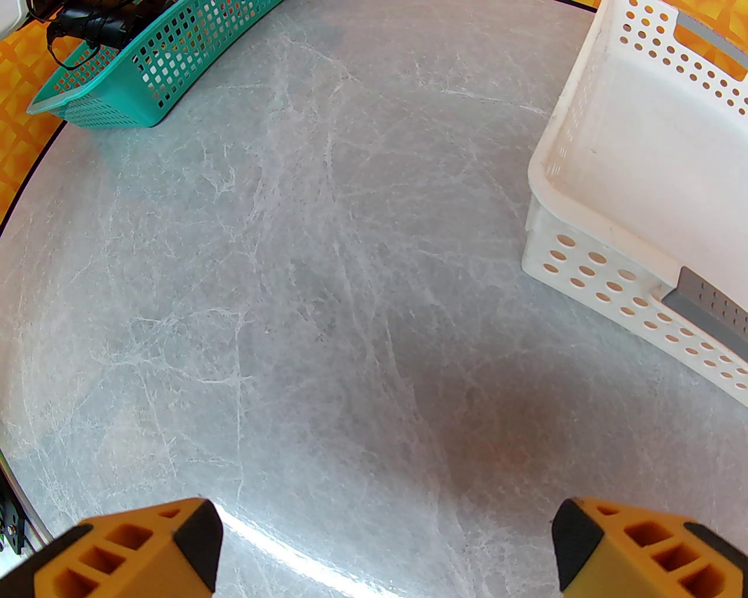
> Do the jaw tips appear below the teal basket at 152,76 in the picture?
yes
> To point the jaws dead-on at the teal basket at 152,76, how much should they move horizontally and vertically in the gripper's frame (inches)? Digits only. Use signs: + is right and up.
-8.1, 6.6
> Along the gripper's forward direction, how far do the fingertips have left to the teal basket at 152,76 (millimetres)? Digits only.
264
